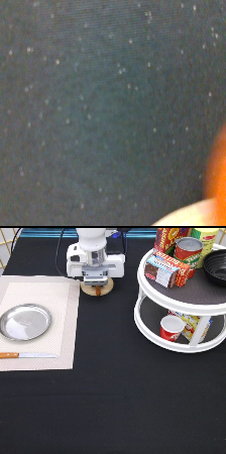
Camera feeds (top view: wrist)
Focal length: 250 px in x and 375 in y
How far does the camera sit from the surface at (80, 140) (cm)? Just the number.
7.6
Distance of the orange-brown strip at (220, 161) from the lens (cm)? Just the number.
7.4
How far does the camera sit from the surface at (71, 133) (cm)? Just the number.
7.6
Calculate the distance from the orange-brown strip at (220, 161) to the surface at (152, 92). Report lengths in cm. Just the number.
2.4
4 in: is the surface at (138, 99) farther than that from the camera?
no
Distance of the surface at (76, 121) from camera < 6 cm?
no
